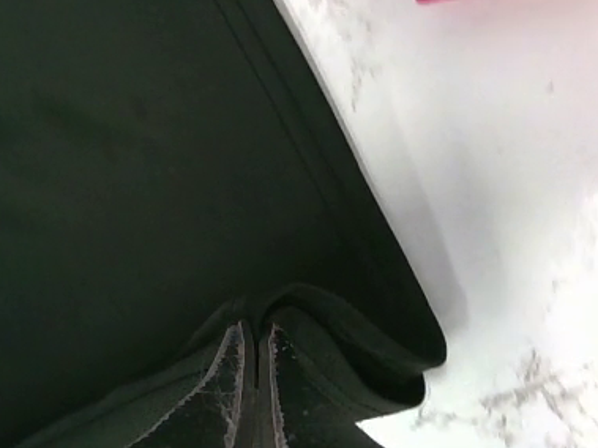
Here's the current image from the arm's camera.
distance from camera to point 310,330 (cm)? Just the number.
20.0
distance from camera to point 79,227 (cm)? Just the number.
24.3
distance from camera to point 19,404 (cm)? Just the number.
26.9
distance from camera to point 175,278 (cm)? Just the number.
22.9
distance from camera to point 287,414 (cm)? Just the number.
9.1
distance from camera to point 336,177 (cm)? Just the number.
20.4
